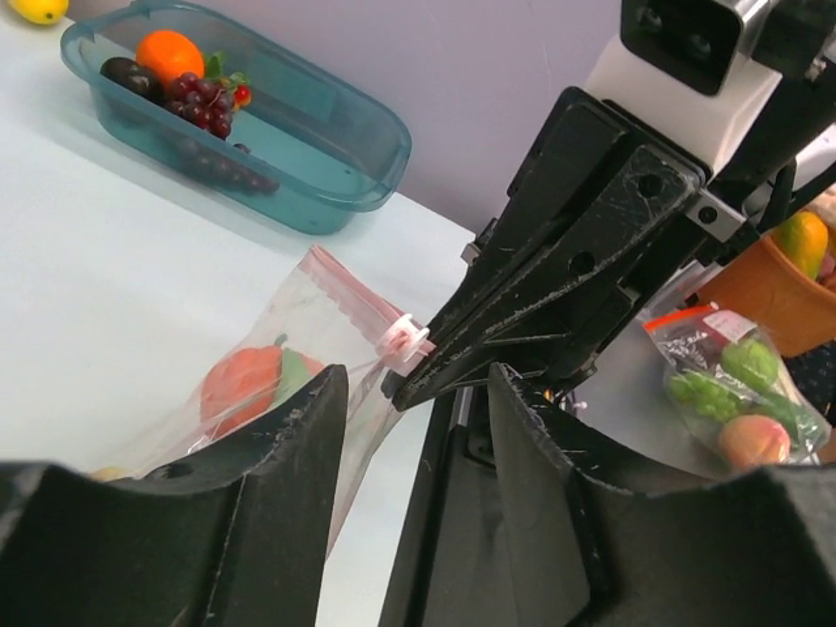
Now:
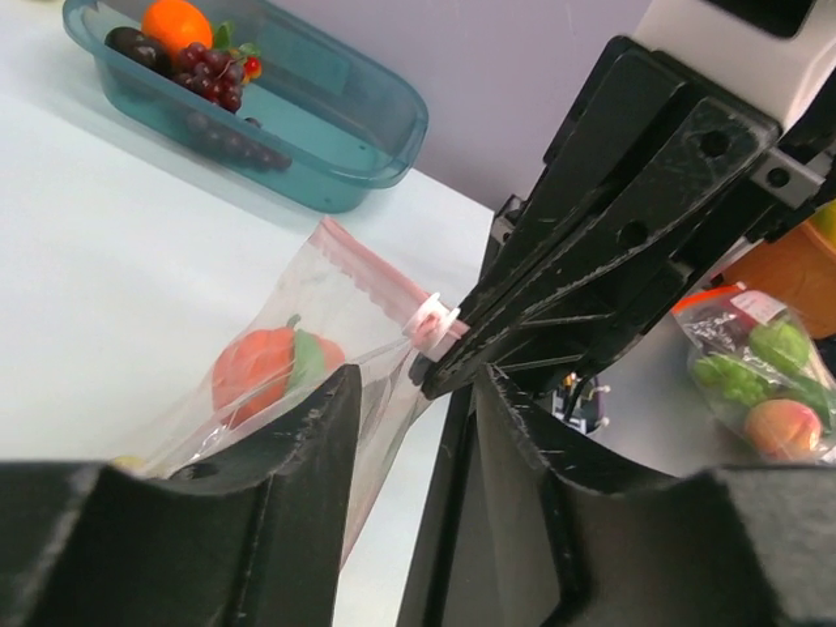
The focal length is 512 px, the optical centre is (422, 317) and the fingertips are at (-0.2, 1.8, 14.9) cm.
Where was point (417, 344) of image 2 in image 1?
[388, 361]
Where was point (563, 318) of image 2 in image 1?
[523, 337]
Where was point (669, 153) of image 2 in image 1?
[612, 192]
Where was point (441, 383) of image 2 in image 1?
[409, 396]
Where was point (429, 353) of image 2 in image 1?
[398, 369]
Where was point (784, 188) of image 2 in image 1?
[713, 224]
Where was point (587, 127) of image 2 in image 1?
[543, 166]
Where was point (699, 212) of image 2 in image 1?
[639, 244]
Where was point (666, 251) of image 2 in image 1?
[614, 278]
